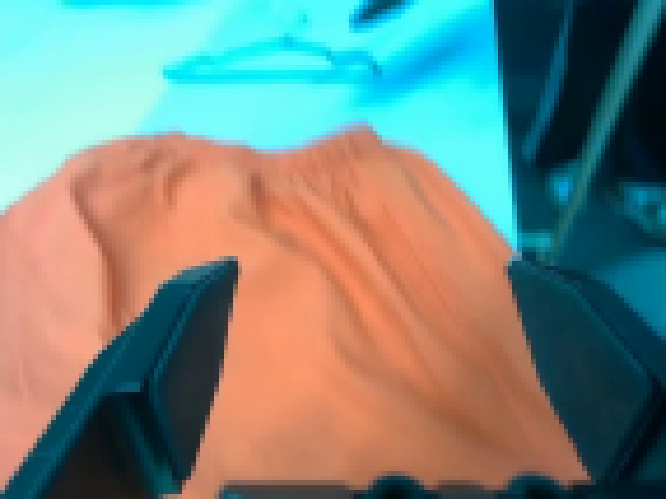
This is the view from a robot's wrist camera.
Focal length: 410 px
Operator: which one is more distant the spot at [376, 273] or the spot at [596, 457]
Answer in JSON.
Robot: {"answer": "spot at [376, 273]"}
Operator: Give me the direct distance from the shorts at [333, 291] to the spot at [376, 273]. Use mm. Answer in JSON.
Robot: {"answer_mm": 31}
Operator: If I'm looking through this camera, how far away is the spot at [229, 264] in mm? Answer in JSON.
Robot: {"answer_mm": 101}
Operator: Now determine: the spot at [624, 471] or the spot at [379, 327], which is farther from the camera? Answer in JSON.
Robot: {"answer": "spot at [379, 327]"}
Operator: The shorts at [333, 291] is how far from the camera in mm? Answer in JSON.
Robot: {"answer_mm": 269}
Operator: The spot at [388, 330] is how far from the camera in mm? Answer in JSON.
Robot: {"answer_mm": 250}
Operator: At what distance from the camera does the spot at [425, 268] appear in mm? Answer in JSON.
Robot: {"answer_mm": 269}
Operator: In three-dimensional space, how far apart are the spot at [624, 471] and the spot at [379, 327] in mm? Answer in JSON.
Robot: {"answer_mm": 188}
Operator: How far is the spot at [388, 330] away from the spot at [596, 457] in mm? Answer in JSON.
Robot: {"answer_mm": 180}
